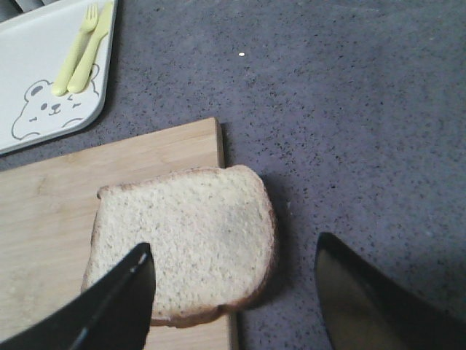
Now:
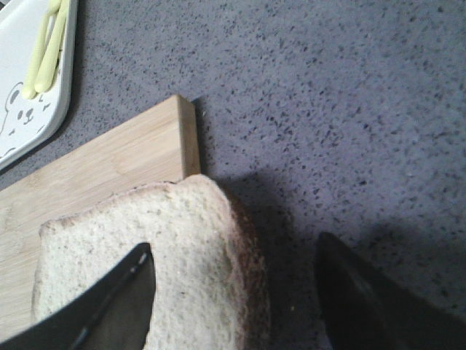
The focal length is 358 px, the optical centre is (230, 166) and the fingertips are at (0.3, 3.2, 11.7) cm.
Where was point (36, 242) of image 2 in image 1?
[78, 204]
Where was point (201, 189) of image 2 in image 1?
[243, 174]
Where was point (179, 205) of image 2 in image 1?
[226, 181]
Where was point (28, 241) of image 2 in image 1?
[67, 204]
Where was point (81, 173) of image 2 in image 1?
[125, 158]
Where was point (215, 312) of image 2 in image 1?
[251, 240]
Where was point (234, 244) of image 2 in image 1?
[266, 205]
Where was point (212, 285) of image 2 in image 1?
[250, 226]
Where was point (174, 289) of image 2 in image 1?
[222, 229]
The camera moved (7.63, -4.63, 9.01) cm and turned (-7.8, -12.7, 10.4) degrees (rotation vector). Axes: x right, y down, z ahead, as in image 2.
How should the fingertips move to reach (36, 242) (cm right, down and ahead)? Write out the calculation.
Same point in image 1: (78, 204)
Lens distortion: small
Corrected for the turn = (78, 204) rotated by (7.8, 12.7, -10.4) degrees = (170, 172)
Parallax in x = 170 − 36 = 134 px
Pixels from centre = 170 − 230 = -60 px
Depth = (focal length × move right − pixels from centre × move ahead) / parallax = (358 × 7.63 − (-60) × 9.01) / 134 = (2731.54 − (-540.6)) / 134 = 3272.14 / 134 = 24.4 cm
Right of the camera = (x − centre x) × depth / focal length = (36 − 230) × 24.4 / 358 = -13.2 cm
Down from the camera = (y − centre y) × depth / focal length = (242 − 166) × 24.4 / 358 = 5.2 cm
Offset = (right, down, depth) − fingertips = (-13.2, 5.2, 24.4) − (0.3, 3.2, 11.7) = (-13.5, 2.0, 12.7) cm
Would the fingertips close on that exact spot? no
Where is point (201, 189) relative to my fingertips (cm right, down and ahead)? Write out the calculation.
Same point in image 1: (243, 174)
Lens distortion: small
Corrected for the turn = (243, 174) rotated by (7.8, 12.7, -10.4) degrees = (321, 115)
Parallax in x = 321 − 201 = 120 px
Pixels from centre = 321 − 230 = 91 px
Depth = (focal length × move right − pixels from centre × move ahead) / parallax = (358 × 7.63 − 91 × 9.01) / 120 = (2731.54 − 819.91) / 120 = 1911.63 / 120 = 15.9 cm
Right of the camera = (x − centre x) × depth / focal length = (201 − 230) × 15.9 / 358 = -1.3 cm
Down from the camera = (y − centre y) × depth / focal length = (189 − 166) × 15.9 / 358 = 1.0 cm
Offset = (right, down, depth) − fingertips = (-1.3, 1.0, 15.9) − (0.3, 3.2, 11.7) = (-1.6, -2.2, 4.2) cm
Would the fingertips close on that exact spot? no
